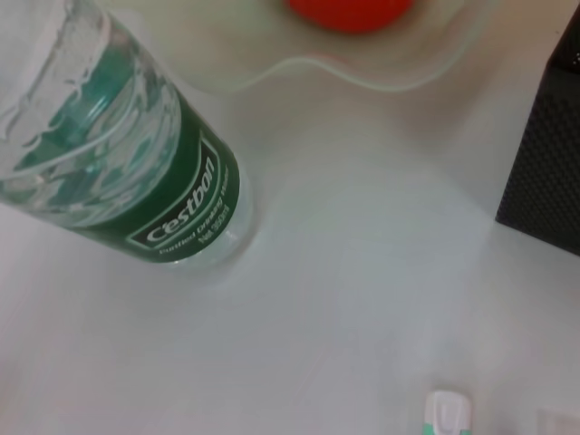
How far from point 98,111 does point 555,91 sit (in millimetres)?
108

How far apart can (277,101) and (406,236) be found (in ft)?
0.290

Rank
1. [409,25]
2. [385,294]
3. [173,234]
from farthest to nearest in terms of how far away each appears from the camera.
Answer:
[409,25], [385,294], [173,234]

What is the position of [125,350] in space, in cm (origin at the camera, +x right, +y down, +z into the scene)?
(-7.3, 5.6, 23.7)

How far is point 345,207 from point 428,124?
0.164 ft

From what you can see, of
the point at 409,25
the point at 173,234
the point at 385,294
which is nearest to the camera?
the point at 173,234

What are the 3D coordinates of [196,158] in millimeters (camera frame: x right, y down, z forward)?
(-32, -20, 176)

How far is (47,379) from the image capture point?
24.1cm

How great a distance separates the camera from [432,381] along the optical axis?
0.668 feet

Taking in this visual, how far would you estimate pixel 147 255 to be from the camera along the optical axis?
19.8cm

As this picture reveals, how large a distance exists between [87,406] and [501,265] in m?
0.178

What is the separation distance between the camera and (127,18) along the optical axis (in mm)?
292

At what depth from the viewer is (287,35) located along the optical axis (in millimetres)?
261

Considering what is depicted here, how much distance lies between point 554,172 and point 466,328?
7.5 cm

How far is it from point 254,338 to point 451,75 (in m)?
0.140

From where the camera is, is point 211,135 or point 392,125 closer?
point 211,135

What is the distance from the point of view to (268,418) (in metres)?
0.214

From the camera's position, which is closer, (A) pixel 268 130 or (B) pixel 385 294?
(B) pixel 385 294

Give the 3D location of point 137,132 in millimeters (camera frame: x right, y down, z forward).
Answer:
(-43, -24, 150)

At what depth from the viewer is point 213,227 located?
0.666 feet

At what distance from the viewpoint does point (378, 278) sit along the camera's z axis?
0.721 ft

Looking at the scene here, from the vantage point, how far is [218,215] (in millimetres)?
203
